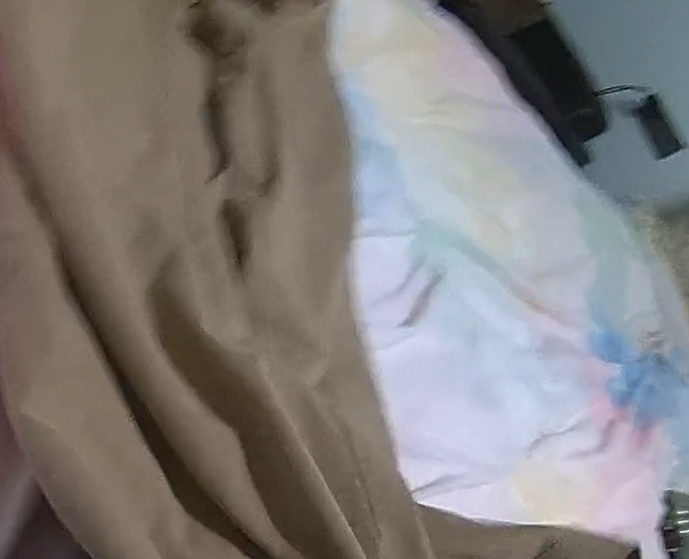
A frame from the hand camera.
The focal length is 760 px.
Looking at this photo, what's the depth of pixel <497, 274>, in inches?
29.2
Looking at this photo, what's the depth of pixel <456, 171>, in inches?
30.7
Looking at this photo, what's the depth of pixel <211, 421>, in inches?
9.3
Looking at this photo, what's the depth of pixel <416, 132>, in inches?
28.8
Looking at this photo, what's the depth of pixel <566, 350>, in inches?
32.6
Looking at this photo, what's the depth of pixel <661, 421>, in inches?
41.6
